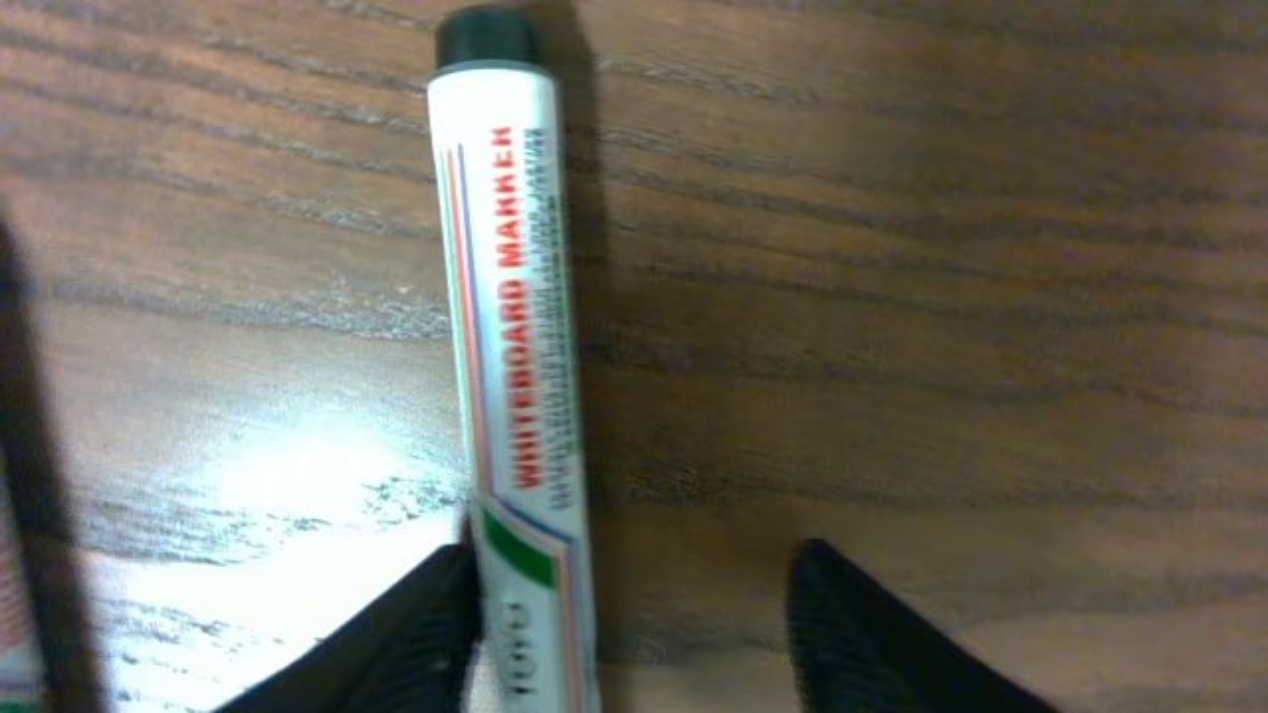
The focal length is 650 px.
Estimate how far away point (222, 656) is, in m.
0.103
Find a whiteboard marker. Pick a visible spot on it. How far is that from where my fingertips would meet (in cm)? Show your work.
Where the fingertips would meet: at (626, 590), depth ≈ 9.5 cm
Whiteboard marker: at (490, 90), depth ≈ 7.7 cm
Ahead = object depth - fingertip depth = 7.7 - 9.5 = -1.8 cm
Right of the fingertips ≈ -1.6 cm
Down from the fingertips ≈ -6.6 cm
Total distance = √(ahead² + right² + down²) = √((-1.8)² + (-1.6)² + (-6.6)²) = 7.0 cm
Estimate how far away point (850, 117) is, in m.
0.096
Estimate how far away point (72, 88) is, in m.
0.093
